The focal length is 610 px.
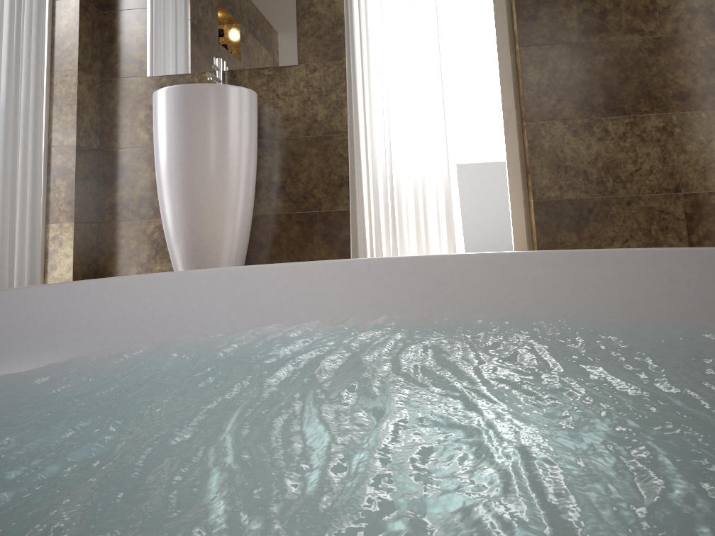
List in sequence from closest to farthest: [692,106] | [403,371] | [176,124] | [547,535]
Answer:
[547,535]
[403,371]
[176,124]
[692,106]

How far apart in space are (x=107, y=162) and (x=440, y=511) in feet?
9.42

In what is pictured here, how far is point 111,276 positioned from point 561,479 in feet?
9.29

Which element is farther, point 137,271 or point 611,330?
point 137,271

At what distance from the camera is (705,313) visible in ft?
4.00

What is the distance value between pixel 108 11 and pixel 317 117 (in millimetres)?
1232

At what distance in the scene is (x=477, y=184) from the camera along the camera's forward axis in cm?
530

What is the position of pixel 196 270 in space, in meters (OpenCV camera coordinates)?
(-0.34, 0.00, 1.35)

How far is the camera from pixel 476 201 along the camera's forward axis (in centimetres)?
531

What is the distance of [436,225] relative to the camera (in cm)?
277

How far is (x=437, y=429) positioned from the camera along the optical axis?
0.69m

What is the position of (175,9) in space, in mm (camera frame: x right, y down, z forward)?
(-918, -1275, 2878)

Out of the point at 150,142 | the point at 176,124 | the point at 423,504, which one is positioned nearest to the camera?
the point at 423,504

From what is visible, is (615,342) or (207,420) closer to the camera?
(207,420)

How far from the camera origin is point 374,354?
40.4 inches

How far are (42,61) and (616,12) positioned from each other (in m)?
2.55

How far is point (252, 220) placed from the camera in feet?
9.57

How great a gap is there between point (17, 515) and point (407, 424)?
357 mm

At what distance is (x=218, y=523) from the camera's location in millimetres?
496

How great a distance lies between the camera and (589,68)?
2.68 metres

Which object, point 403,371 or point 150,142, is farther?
point 150,142

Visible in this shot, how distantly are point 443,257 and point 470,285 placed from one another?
0.31ft

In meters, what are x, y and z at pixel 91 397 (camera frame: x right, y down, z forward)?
(-0.34, 0.16, 0.84)
